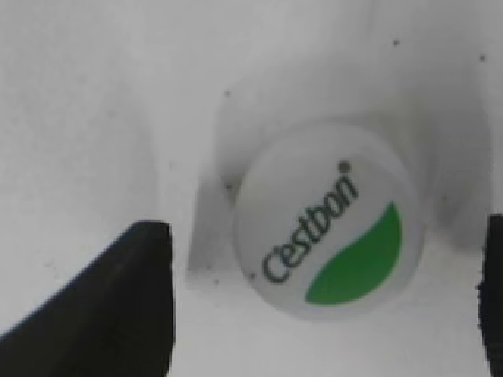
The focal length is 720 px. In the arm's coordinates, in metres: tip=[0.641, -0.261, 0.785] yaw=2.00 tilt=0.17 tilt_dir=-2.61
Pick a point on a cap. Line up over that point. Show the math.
Cap: pixel (327, 232)
Spot straight below the gripper: (332, 273)
Gap right in the picture: about -0.001 m
Gap up in the picture: about 0.012 m
Picture right, in the arm's axes = (cos(yaw), sin(yaw)) = (cos(2.00), sin(2.00)) = (-0.416, 0.909)
Picture up, in the arm's axes = (-sin(yaw), cos(yaw)) = (-0.909, -0.416)
Move = gap right * picture right + gap up * picture up = -0.001 * (-0.416, 0.909) + 0.012 * (-0.909, -0.416) = (-0.010, -0.006) m
New position = tip + move = (0.641, -0.261) + (-0.010, -0.006) = (0.631, -0.267) m
Length of the move = sqrt((-0.010)^2 + (-0.006)^2) = 0.012 m
Lined up to begin with (within 0.02 m)? 0.012 < 0.02, so yes
